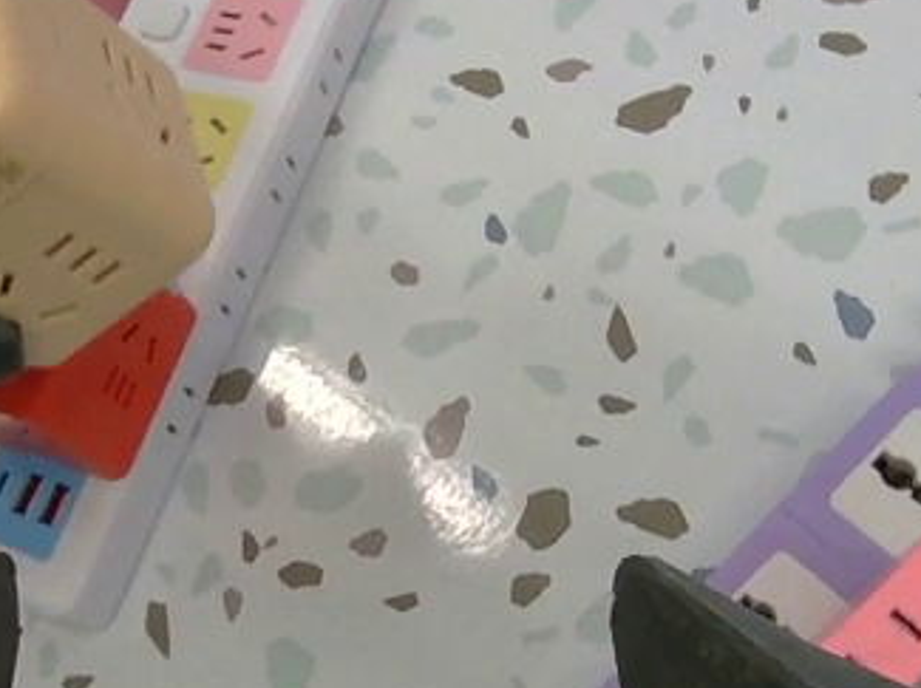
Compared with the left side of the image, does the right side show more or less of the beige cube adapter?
less
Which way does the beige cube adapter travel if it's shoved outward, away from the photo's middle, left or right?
left
